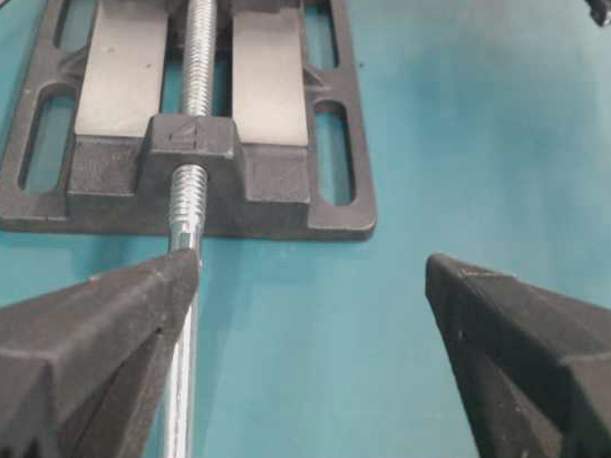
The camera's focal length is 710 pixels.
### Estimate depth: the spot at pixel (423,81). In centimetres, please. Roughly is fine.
37 cm.

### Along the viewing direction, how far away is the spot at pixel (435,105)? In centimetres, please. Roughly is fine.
36 cm.

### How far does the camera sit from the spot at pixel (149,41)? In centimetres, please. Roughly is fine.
32 cm.

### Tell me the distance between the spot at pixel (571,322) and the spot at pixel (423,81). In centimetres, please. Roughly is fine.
28 cm.

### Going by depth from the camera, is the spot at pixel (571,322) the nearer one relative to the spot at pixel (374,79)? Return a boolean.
True

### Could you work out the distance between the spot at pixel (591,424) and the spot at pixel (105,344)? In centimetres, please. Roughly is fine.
7 cm.

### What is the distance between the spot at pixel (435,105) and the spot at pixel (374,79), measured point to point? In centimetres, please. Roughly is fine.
3 cm.

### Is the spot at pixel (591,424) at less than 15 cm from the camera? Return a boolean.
True

